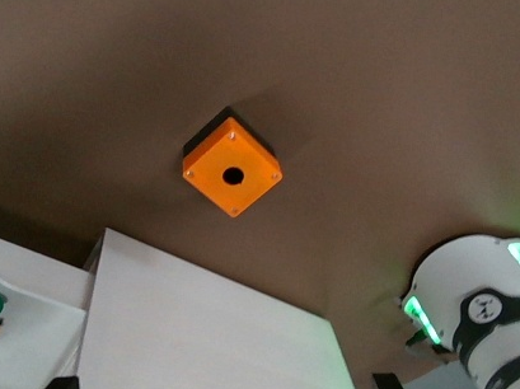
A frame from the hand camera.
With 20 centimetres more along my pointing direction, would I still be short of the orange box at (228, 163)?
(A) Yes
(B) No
A

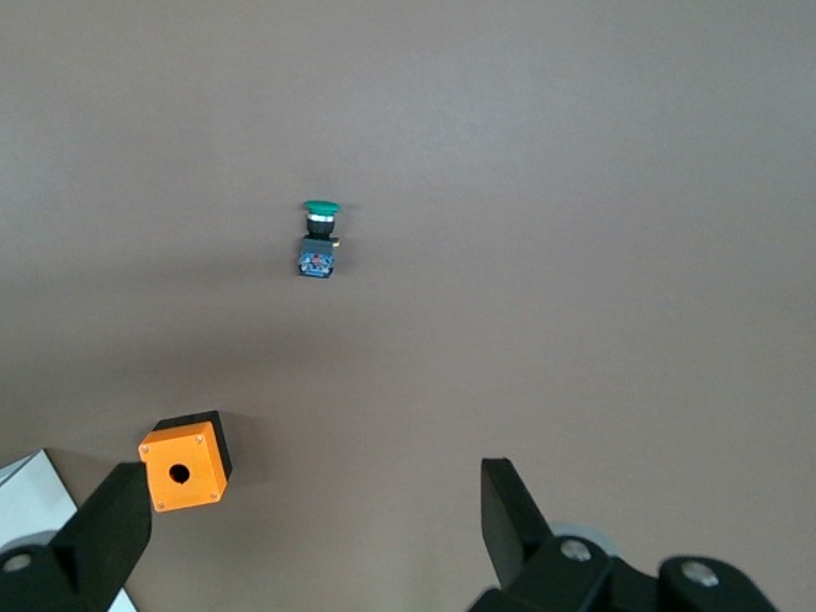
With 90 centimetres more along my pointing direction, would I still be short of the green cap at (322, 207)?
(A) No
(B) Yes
A

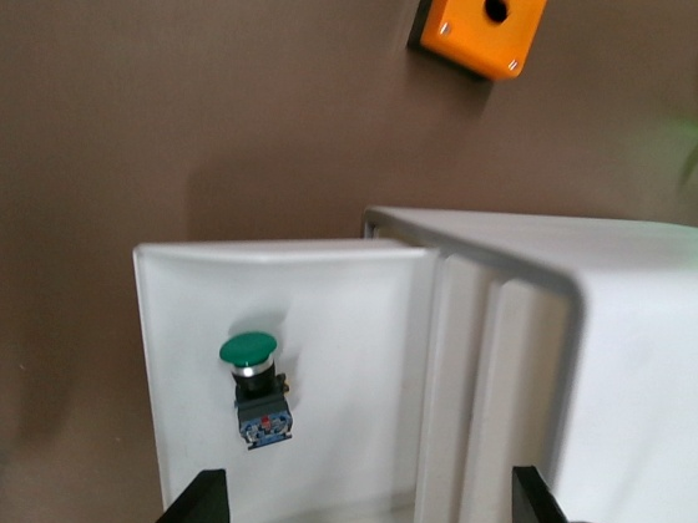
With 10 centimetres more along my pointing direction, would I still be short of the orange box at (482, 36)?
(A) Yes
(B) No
A

